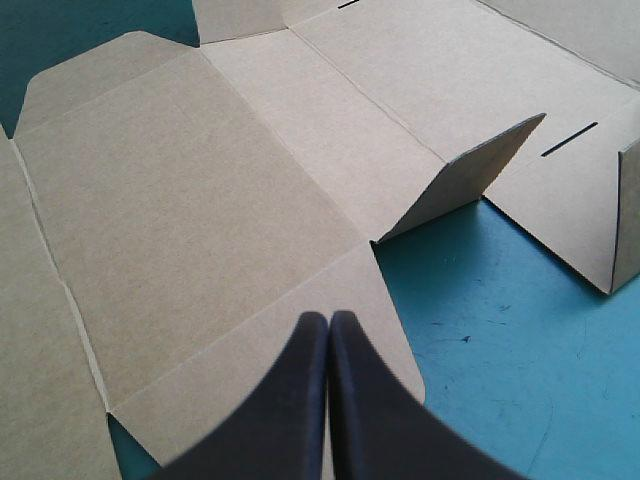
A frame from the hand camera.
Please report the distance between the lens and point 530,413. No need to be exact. 0.27 m
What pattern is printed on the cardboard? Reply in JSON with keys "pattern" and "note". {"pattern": null, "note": "The cardboard is plain, with no printed pattern."}
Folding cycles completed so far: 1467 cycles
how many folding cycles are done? 1467 cycles
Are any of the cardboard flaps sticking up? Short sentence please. Yes, a couple of flaps on the right are standing up.
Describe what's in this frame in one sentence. A plain brown cardboard sheet with fold lines and flaps lies unfolded on a blue-teal surface, with dark gripper fingers at the bottom edge.
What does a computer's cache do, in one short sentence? It keeps frequently used data close at hand so it can be accessed faster.
